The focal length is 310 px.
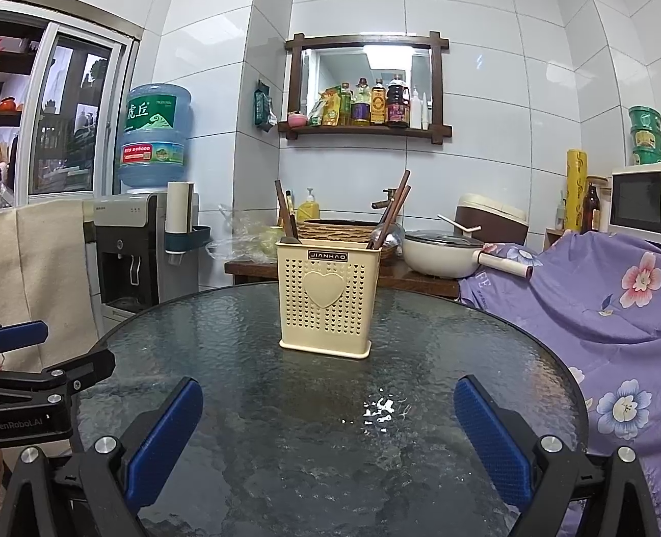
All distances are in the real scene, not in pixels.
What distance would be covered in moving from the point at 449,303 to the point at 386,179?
2.605 ft

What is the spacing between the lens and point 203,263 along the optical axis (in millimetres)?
1176

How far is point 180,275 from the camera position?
42.06 inches

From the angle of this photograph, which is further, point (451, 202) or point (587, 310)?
point (451, 202)

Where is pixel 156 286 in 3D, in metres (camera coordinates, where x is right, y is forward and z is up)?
(-0.588, 0.944, -0.053)

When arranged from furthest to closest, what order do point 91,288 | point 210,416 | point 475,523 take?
1. point 91,288
2. point 210,416
3. point 475,523

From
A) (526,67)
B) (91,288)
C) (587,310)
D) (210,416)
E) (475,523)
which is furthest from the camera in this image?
(526,67)

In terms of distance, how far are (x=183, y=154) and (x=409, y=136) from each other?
37.80 inches

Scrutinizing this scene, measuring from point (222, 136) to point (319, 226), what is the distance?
1.699ft

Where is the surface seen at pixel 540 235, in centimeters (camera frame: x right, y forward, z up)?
(97.7, 121.9, 16.8)

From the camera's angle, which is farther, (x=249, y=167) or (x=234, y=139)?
(x=249, y=167)

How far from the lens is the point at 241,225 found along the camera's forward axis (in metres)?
1.12

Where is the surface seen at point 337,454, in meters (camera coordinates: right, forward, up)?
(0.006, 0.248, -0.166)

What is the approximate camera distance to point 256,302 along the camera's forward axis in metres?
0.67

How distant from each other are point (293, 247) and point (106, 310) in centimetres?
100.8

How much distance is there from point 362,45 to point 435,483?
1.61 metres

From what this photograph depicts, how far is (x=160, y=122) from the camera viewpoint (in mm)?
888

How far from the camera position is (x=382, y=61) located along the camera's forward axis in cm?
124.9

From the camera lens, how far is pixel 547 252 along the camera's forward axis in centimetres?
101.3

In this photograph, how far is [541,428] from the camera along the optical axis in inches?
10.19

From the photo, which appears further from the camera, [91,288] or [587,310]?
[91,288]

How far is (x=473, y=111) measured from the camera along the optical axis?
3.915ft

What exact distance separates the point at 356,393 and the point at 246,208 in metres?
1.01
